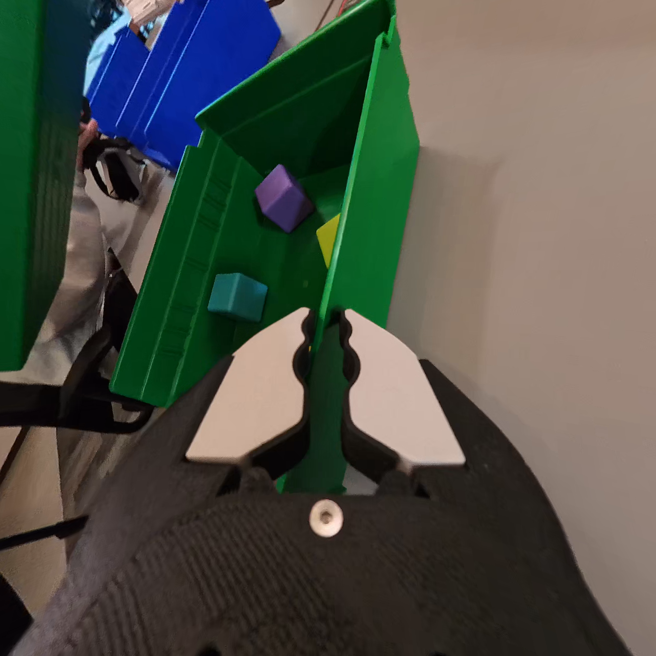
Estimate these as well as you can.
How much distance separates the camera from the surface at <518, 300>, in cm?
17.4cm
The surface at <105, 279> — depth, in cm?
61.0cm
distance from the surface at <396, 412> to the surface at <356, 7>, in cm?
23.3cm
Which is further into the scene, the surface at <68, 529> or the surface at <356, 7>?
the surface at <68, 529>
Depth to the surface at <290, 413>, please. Report lengths in cm.
7.5cm
At what distance from the camera does the surface at <221, 114> appear, in cm?
25.6cm
